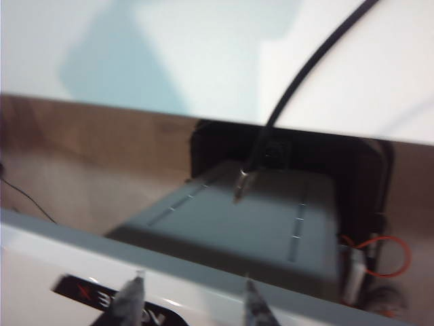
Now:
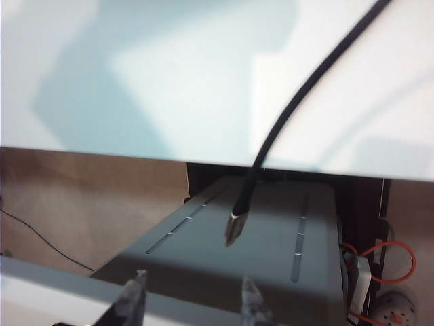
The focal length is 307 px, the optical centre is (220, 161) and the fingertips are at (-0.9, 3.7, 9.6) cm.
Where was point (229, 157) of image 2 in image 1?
[241, 116]
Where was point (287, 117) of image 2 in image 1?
[299, 82]
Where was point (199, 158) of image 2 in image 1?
[213, 115]
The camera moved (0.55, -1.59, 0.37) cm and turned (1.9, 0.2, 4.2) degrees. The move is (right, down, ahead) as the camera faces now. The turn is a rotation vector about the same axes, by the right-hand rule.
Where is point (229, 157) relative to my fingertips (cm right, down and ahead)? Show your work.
Same point in image 1: (241, 116)
Lens distortion: small
With the camera's turn undone = (241, 116) rotated by (-1.9, -0.2, -4.2) degrees = (237, 125)
Parallax in y = 125 - 157 = -32 px
Pixels from centre = 125 - 161 = -36 px
Depth = (focal length × move down - pixels from centre × move ahead) / parallax = (307 × (-1.59) - (-36) × 0.37) / (-32) = (-488.13 - (-13.32)) / (-32) = -474.81 / (-32) = 14.8 cm
Right of the camera = (x - centre x) × depth / focal length = (229 - 220) × 14.8 / 307 = 0.4 cm
Down from the camera = (y - centre y) × depth / focal length = (157 - 161) × 14.8 / 307 = -0.2 cm
Offset = (right, down, depth) - fingertips = (0.4, -0.2, 14.8) - (-0.9, 3.7, 9.6) = (1.3, -3.9, 5.2) cm
Between the fingers? no
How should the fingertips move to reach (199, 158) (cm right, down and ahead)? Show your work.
Same point in image 1: (213, 115)
Lens distortion: small
With the camera's turn undone = (213, 115) rotated by (-1.9, -0.2, -4.2) degrees = (209, 126)
Parallax in y = 126 - 158 = -32 px
Pixels from centre = 126 - 161 = -35 px
Depth = (focal length × move down - pixels from centre × move ahead) / parallax = (307 × (-1.59) - (-35) × 0.37) / (-32) = (-488.13 - (-12.95)) / (-32) = -475.18 / (-32) = 14.8 cm
Right of the camera = (x - centre x) × depth / focal length = (199 - 220) × 14.8 / 307 = -1.0 cm
Down from the camera = (y - centre y) × depth / focal length = (158 - 161) × 14.8 / 307 = -0.1 cm
Offset = (right, down, depth) - fingertips = (-1.0, -0.1, 14.8) - (-0.9, 3.7, 9.6) = (-0.1, -3.8, 5.2) cm
Between the fingers? no
